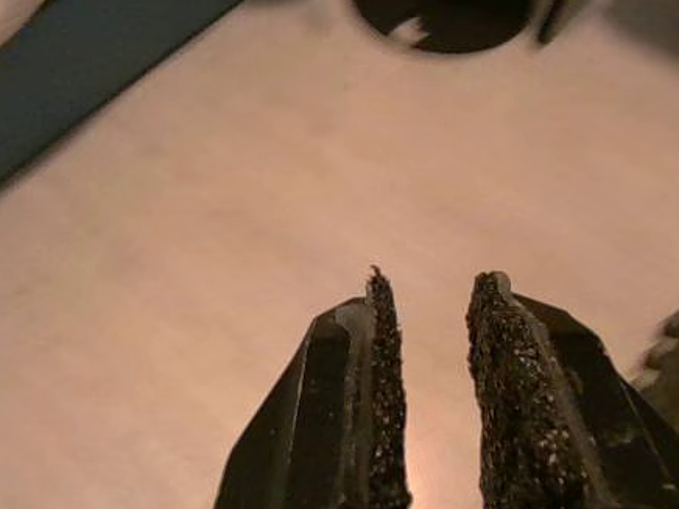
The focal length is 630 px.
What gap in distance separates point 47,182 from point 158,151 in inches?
6.28

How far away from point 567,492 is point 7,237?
94.1 centimetres

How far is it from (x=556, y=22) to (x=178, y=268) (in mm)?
705

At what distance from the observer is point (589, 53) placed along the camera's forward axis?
96.6 cm

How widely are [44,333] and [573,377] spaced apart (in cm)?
84.8

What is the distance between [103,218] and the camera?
34.16 inches

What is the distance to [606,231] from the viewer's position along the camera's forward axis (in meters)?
0.814

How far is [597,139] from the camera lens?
0.879 metres

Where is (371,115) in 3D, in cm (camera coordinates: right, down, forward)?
(4.7, -20.3, 92.0)

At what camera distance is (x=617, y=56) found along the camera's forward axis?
959 millimetres

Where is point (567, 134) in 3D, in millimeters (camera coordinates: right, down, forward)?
(327, -172, 886)

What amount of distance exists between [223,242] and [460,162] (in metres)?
0.342

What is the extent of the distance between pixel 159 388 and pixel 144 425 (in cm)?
4.6

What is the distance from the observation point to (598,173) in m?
0.853

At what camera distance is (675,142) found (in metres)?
0.872

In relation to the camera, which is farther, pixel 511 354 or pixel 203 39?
pixel 203 39

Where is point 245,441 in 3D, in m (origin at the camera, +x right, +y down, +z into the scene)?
(-0.011, 0.021, 0.072)

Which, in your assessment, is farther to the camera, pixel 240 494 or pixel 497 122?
pixel 497 122

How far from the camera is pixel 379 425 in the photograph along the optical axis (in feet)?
0.225

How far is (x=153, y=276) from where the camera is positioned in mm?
825

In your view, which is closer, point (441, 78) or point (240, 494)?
point (240, 494)
